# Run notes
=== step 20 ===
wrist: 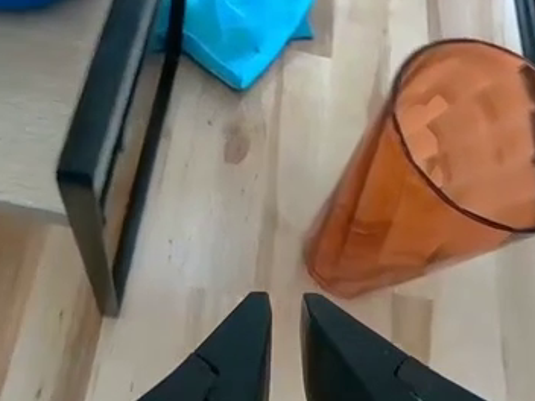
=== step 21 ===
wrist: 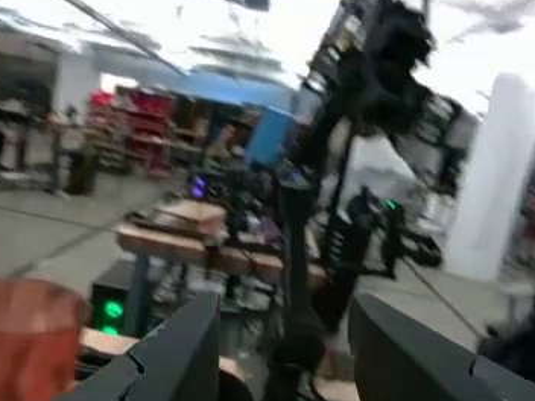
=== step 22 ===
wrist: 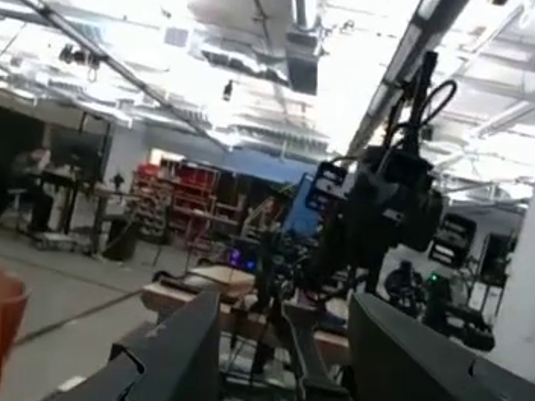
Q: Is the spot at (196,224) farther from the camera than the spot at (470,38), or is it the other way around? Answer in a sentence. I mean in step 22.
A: The spot at (196,224) is the more distant one.
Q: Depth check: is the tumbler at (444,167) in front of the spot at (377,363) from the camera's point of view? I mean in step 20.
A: No.
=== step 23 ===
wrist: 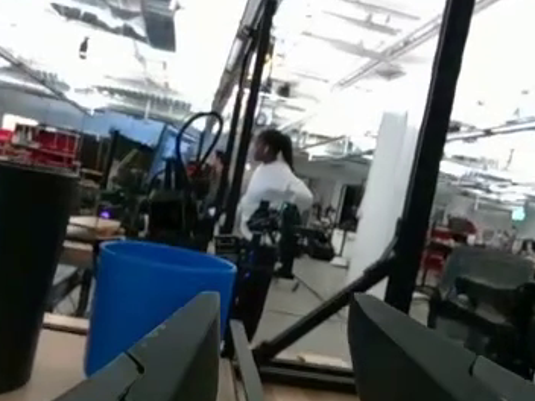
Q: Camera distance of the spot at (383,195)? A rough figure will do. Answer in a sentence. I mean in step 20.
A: It's 0.21 m away.
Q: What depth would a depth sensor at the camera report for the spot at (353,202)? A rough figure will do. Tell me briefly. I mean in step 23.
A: About 5.58 m.
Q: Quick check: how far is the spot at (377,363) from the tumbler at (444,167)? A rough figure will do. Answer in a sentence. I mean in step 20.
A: They're about 0.22 m apart.
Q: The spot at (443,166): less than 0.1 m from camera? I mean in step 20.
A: No.
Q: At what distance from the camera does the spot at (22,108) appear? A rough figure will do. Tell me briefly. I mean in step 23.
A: Somewhere near 5.38 m.
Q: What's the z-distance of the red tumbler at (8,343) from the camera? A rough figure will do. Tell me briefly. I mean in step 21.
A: Maybe 0.26 m.
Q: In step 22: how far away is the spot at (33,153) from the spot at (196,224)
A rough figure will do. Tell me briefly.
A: Somewhere around 1.98 m.
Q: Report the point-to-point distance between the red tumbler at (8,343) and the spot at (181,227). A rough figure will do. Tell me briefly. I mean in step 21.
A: Straight line: 1.84 m.
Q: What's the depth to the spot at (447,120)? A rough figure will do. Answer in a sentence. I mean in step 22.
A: It's 5.36 m away.
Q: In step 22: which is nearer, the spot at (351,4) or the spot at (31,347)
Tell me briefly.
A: the spot at (31,347)
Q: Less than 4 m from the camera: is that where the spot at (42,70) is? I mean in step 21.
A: No.
